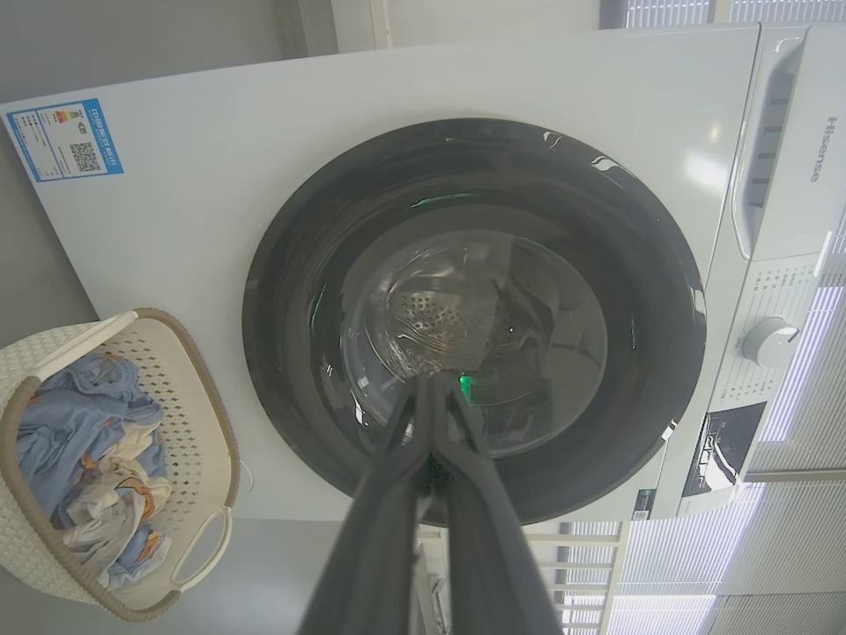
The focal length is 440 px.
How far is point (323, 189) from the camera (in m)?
0.372
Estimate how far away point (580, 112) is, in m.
0.353
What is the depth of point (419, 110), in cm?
36.2
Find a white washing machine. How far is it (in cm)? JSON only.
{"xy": [527, 214], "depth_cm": 39.2}
